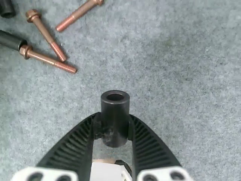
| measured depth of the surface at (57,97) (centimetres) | 24.7 |
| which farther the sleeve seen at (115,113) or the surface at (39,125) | surface at (39,125) |
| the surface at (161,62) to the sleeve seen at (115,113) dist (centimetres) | 15.8 |
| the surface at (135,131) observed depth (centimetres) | 11.3 |
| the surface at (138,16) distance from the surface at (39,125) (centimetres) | 21.3 |
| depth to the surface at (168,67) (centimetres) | 24.9 |
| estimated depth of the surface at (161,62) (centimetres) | 24.8 |
